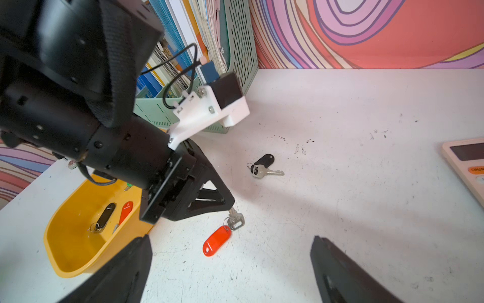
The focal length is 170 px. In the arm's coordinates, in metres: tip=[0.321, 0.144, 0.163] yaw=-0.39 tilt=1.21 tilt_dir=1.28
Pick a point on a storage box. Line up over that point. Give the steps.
Storage box: at (75, 252)
Going straight down, the gripper lands at: (266, 285)
Gap right in the picture ≈ -0.306 m
Gap up in the picture ≈ 0.044 m
Picture right, in the arm's axes = (cos(yaw), sin(yaw)) = (cos(-0.39), sin(-0.39)) = (0.925, -0.380)
Picture up, in the arm's axes = (-sin(yaw), cos(yaw)) = (0.380, 0.925)
Move = gap right × picture right + gap up × picture up = -0.306 × (0.925, -0.380) + 0.044 × (0.380, 0.925) = (-0.266, 0.157) m
Target = tip + move = (0.321, 0.144) + (-0.266, 0.157) = (0.055, 0.301) m
Distance to move = √((-0.266)² + 0.157²) = 0.309 m
Lined up before moving (within 0.02 m)? 0.309 ≥ 0.02, so no
